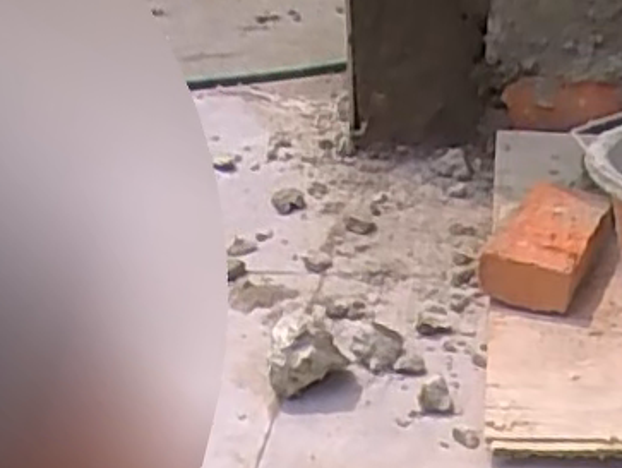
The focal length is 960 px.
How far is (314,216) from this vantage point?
118.1cm

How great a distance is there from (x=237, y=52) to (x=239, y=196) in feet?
2.02

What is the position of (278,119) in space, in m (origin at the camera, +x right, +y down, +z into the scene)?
(-0.049, -0.174, 1.460)

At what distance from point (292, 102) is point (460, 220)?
47.1 centimetres

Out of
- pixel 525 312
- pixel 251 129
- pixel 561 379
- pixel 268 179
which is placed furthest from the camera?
pixel 251 129

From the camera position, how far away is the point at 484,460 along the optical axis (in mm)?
786

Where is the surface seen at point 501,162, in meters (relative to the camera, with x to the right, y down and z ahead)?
(0.247, -0.094, 1.232)

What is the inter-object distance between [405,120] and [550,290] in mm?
431

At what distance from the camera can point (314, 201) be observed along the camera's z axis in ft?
3.97

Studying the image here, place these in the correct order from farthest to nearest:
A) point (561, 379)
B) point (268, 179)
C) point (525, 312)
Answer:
point (268, 179) → point (525, 312) → point (561, 379)

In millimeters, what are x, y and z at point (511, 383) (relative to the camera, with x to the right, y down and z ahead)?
(179, 133, 850)

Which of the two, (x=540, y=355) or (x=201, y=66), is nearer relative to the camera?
(x=540, y=355)

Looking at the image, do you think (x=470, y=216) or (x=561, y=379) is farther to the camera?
(x=470, y=216)

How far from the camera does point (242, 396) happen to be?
35.29 inches

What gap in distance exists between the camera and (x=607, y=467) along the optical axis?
2.481 feet

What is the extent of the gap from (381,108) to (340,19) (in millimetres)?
758

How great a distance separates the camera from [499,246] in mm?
959

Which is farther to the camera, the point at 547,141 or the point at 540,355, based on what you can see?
the point at 547,141

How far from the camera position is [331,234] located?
3.732ft

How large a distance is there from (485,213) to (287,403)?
0.40 metres

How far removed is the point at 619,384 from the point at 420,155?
52.4 cm

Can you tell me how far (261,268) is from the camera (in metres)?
1.09

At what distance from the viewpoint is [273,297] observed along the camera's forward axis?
1.03 metres
